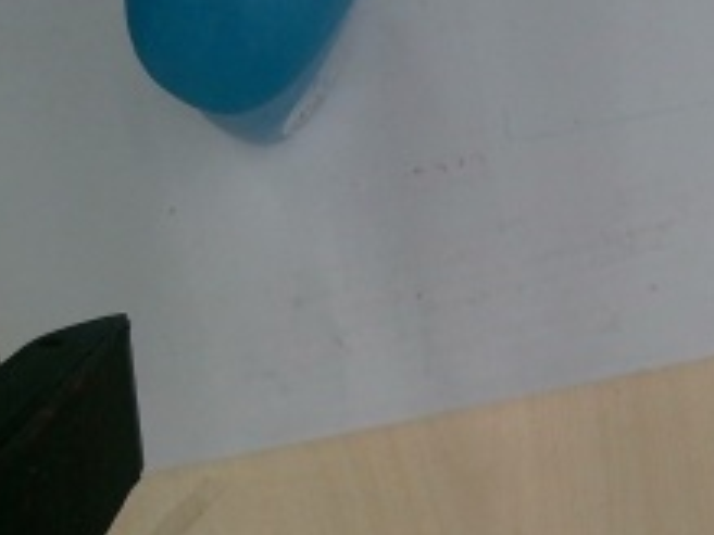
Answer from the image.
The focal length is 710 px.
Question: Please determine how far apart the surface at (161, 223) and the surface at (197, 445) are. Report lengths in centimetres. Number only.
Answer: 10.6

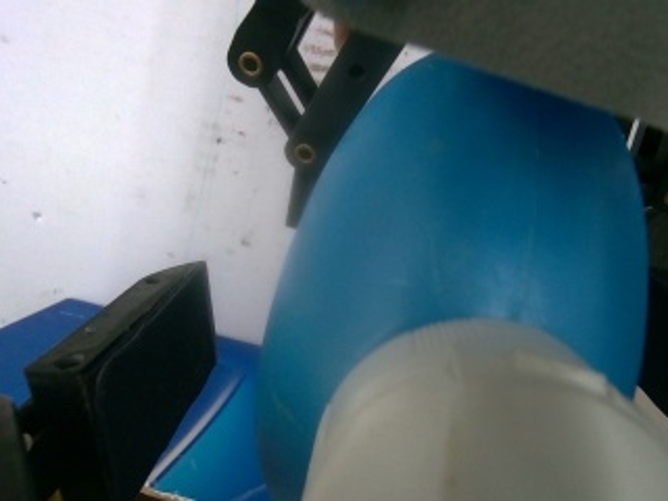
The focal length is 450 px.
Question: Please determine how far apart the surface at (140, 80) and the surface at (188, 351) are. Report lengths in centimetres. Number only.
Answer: 29.4

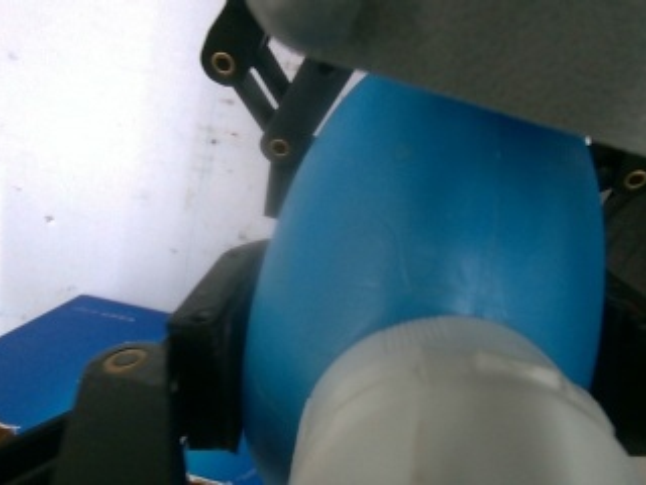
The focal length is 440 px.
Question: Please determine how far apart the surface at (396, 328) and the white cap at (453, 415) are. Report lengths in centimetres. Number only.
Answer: 1.8

